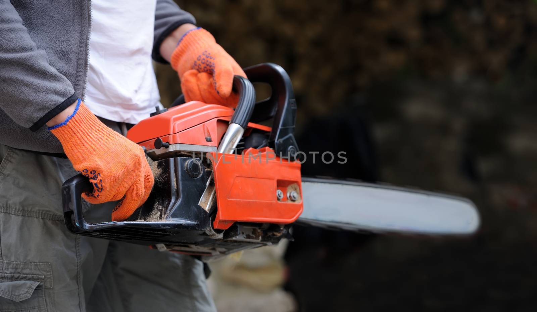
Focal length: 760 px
I need to know which is nearer the camera, the metal chainsaw bar tip or the orange plastic cover panel @ (177, 120).
the orange plastic cover panel
Judging by the image, how wide do you think the metal chainsaw bar tip is in metres?
0.093 m
From this photo, how wide is the orange work glove @ (105, 161) in metres?
0.105 m
More than 0.19 m wide: is that true of the chainsaw?
yes
